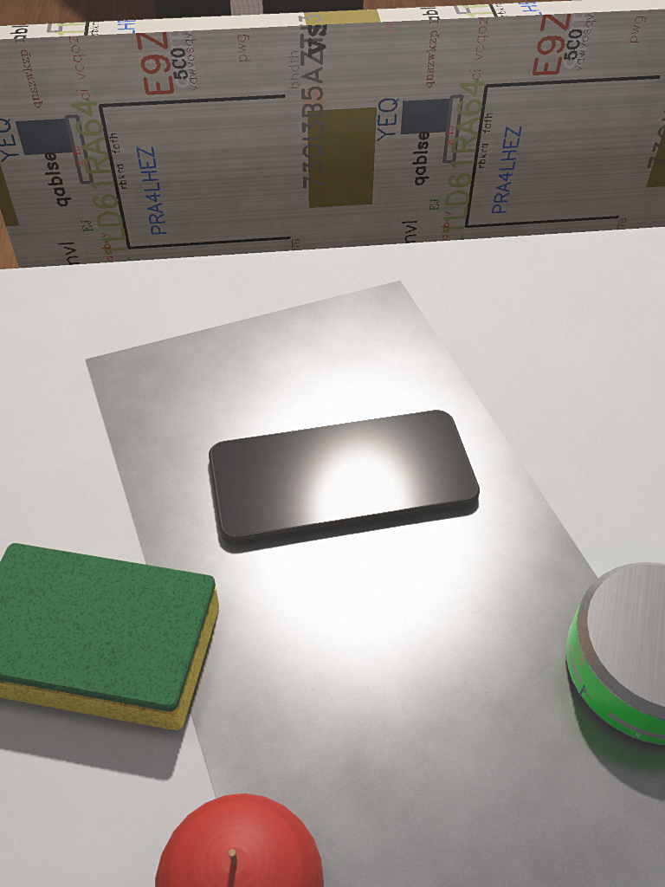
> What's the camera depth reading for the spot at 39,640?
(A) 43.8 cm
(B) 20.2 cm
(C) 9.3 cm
A
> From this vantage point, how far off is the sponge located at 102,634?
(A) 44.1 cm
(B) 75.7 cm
A
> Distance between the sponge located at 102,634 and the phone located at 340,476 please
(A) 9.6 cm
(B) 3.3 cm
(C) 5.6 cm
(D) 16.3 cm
D
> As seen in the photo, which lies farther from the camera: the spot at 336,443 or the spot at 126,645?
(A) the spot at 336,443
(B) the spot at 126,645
A
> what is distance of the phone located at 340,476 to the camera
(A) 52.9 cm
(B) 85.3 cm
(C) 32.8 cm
A
